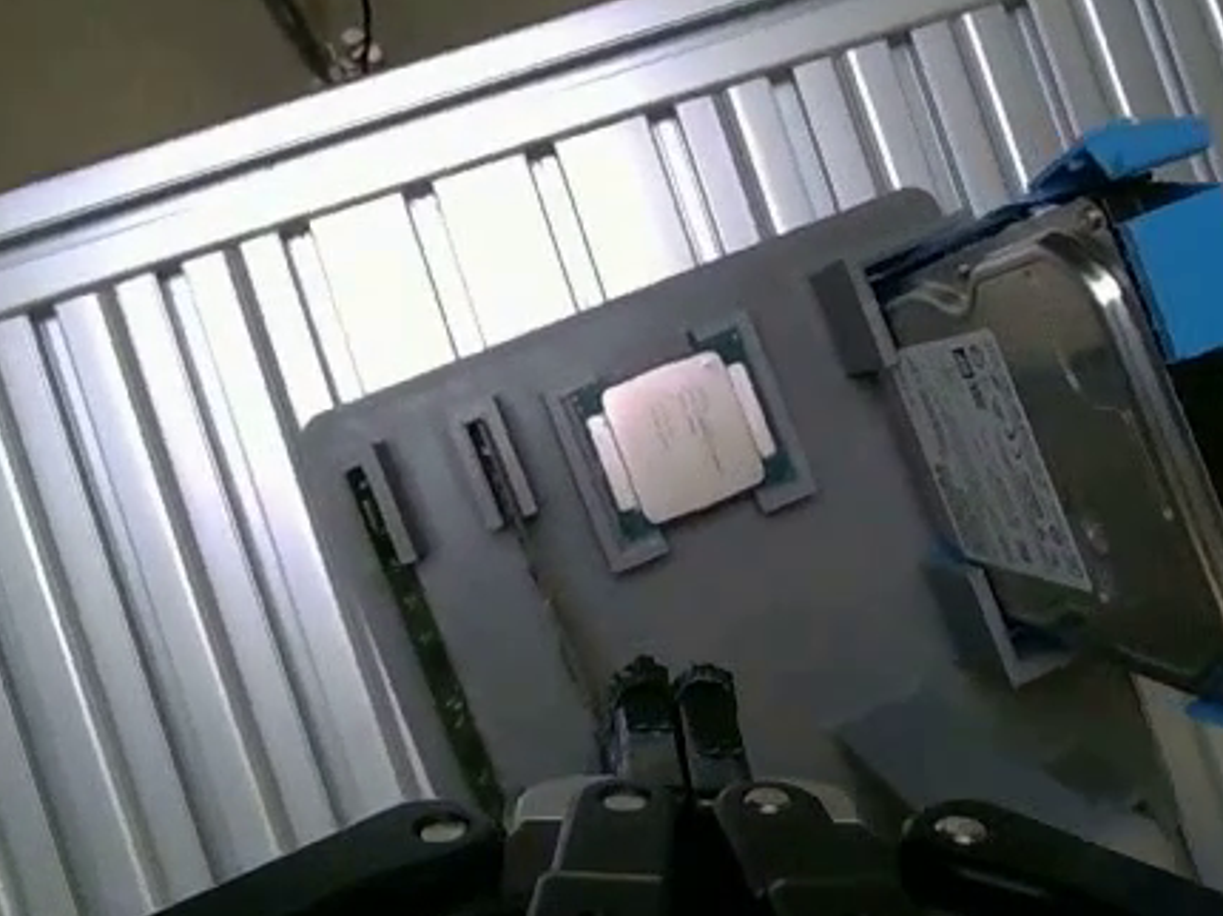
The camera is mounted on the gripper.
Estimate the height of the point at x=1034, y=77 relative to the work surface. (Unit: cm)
0.0
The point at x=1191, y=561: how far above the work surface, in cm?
14.7
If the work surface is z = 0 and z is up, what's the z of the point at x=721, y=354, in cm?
1.7
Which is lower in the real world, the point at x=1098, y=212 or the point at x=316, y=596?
point at x=316, y=596
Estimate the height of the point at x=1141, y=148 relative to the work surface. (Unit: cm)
16.6
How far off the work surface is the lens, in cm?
34.1
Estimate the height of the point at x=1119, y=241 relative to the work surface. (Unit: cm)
15.4
